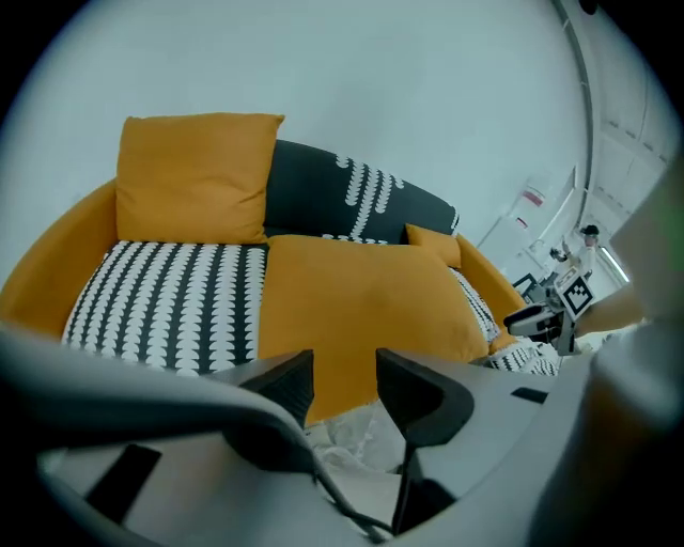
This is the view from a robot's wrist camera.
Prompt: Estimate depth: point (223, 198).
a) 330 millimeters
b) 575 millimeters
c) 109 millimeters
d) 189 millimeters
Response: a) 330 millimeters

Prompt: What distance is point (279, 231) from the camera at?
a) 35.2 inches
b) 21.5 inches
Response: b) 21.5 inches

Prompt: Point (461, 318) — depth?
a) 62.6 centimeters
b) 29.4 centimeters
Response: b) 29.4 centimeters

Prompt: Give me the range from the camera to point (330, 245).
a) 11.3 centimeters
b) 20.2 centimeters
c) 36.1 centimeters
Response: c) 36.1 centimeters

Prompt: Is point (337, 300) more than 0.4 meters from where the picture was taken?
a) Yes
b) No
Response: b) No

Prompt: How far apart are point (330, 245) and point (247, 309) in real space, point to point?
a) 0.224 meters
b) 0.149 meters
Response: a) 0.224 meters

